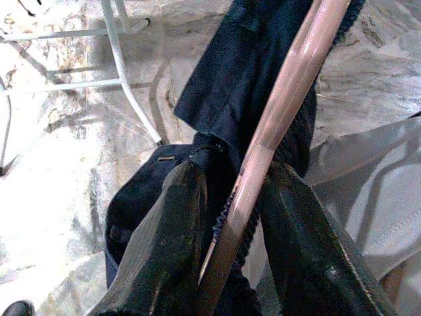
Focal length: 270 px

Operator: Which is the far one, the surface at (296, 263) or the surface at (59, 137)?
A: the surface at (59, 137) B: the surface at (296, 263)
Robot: A
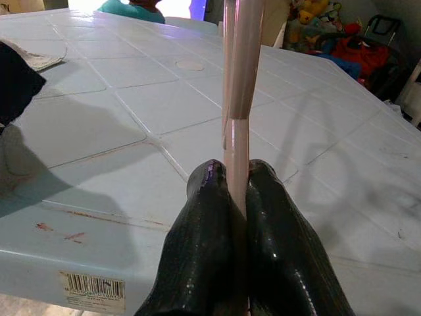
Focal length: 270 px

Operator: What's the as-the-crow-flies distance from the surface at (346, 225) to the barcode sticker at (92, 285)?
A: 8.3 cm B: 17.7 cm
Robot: B
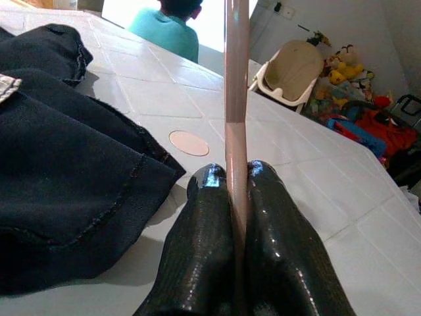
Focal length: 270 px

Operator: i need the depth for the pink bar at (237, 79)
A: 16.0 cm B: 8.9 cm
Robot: B
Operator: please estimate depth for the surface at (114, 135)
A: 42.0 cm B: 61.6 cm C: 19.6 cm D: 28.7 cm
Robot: C
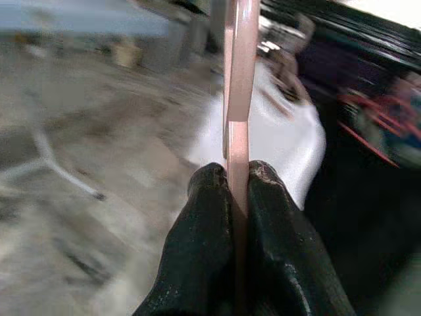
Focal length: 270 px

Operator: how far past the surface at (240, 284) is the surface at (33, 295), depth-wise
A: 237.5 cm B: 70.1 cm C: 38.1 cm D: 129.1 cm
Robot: B
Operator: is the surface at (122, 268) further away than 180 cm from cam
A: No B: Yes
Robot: A
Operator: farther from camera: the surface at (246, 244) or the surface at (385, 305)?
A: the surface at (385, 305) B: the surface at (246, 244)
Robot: A
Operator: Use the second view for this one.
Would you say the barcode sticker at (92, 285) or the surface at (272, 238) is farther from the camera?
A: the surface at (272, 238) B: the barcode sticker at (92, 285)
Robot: B
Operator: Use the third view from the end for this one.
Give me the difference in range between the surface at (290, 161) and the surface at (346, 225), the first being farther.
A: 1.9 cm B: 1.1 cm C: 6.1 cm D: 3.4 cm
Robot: C
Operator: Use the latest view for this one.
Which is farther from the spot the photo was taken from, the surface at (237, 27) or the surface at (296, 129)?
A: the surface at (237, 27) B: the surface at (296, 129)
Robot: B
